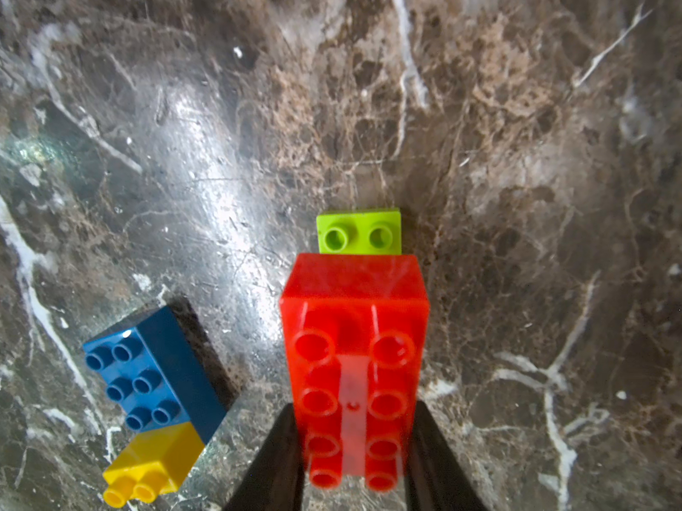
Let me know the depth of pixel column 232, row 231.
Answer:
127 mm.
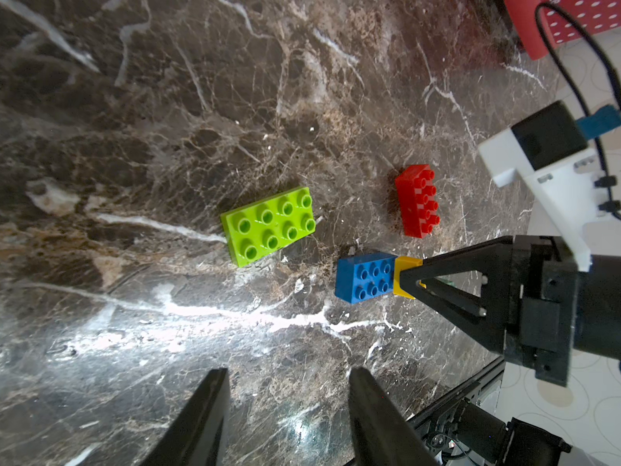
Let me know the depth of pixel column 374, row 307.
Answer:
277 mm.
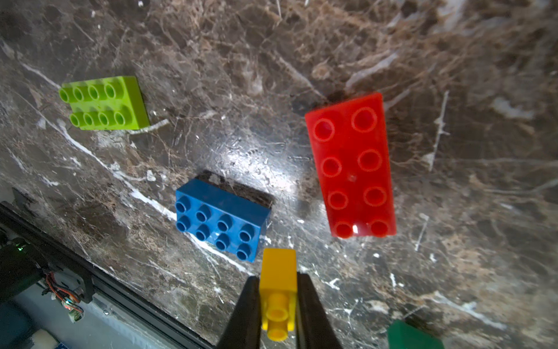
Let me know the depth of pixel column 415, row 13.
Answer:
80 mm.
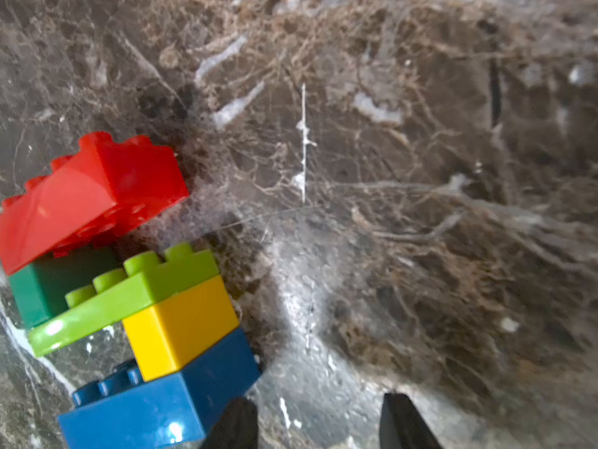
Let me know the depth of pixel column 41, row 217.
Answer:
123 mm.
